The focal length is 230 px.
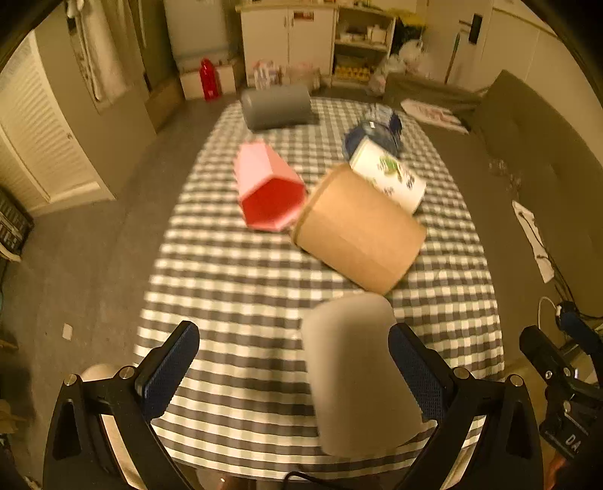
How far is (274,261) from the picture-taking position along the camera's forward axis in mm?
220

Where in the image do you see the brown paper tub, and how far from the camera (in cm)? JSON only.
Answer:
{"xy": [358, 230], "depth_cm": 15.8}

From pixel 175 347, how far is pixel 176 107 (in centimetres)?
204.9

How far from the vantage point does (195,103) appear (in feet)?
4.699

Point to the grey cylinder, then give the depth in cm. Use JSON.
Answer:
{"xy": [277, 106], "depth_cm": 29.5}

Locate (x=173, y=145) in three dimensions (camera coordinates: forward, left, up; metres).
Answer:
(1.142, 0.712, 0.674)

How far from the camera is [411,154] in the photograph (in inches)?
12.18

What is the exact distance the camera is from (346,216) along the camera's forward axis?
6.22 inches

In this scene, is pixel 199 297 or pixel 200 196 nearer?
pixel 199 297

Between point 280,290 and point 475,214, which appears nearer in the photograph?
point 280,290

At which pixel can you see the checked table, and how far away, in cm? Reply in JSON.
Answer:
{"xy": [226, 279], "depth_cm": 21.1}

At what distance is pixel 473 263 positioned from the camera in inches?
8.47

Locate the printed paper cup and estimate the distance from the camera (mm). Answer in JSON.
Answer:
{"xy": [388, 177], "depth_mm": 204}

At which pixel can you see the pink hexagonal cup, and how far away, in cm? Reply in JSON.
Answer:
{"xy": [270, 189], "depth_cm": 19.4}

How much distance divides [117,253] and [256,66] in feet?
5.397

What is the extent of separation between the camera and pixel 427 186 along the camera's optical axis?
27.4 cm

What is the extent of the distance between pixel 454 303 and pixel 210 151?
0.373m

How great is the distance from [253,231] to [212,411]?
0.177m

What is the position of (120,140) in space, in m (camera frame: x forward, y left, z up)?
(0.891, 0.951, 0.651)

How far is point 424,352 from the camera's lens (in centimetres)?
7.6

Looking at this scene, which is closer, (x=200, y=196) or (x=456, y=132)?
(x=200, y=196)

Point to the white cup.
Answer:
(354, 373)

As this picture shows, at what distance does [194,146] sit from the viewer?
1.122 meters
